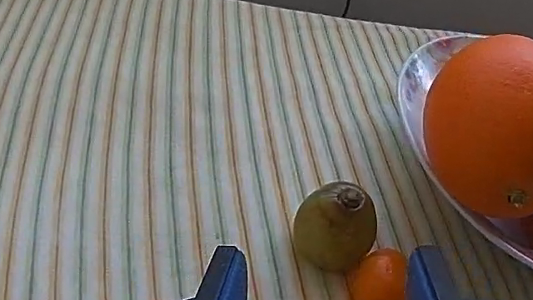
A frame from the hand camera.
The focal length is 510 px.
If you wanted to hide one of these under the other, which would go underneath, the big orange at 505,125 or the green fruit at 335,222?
The green fruit.

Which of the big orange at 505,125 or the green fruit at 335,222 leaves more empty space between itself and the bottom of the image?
The big orange.

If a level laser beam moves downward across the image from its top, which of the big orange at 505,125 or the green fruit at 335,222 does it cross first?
The big orange.

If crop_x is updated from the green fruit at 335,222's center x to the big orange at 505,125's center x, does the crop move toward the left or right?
Right.

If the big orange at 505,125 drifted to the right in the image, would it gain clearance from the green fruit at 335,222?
Yes.

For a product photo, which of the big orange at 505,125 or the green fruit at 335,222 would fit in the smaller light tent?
The green fruit.

